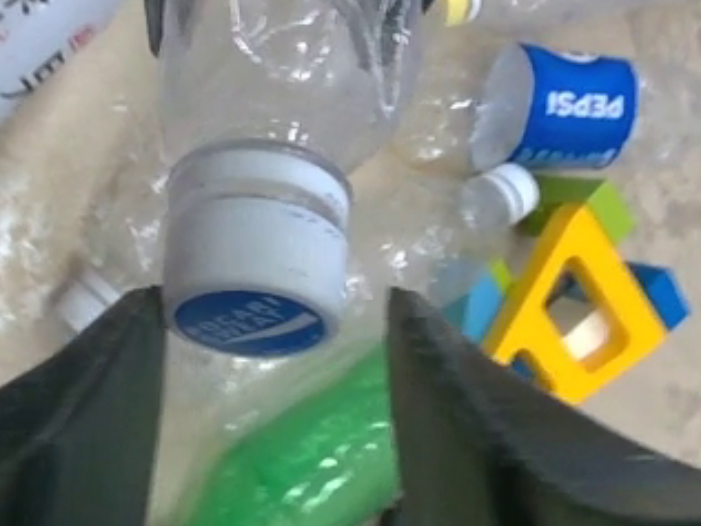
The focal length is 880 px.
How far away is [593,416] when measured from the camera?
0.55 meters

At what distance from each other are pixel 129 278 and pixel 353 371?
0.377ft

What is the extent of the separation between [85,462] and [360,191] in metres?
0.36

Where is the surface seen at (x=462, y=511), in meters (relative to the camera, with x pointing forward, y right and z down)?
(0.091, 0.011, 0.025)

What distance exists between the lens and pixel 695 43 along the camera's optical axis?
600 mm

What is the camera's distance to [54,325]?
0.37 metres

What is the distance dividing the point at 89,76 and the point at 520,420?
0.32 m

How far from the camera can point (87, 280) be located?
1.154ft

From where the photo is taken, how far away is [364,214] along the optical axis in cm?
42.0

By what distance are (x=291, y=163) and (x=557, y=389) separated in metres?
0.35

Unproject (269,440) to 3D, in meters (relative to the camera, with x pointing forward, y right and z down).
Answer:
(0.391, -0.036, 0.078)

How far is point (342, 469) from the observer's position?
0.39m

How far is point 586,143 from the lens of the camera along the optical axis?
47.6 centimetres

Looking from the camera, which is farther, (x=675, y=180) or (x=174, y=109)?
(x=675, y=180)

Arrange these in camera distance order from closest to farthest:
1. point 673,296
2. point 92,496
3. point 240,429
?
point 92,496 → point 240,429 → point 673,296

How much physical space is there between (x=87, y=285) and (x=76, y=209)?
1.53 inches

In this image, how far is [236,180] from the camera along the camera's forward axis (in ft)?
0.45

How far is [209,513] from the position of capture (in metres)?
0.38

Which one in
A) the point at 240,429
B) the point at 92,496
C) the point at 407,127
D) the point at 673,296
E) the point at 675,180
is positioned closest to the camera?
the point at 92,496

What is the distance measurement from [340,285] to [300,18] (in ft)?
0.15

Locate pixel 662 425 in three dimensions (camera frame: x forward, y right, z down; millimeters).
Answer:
(586, 200, 104)

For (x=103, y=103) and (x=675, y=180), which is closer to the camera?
(x=103, y=103)

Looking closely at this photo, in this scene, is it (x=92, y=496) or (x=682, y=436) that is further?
(x=682, y=436)
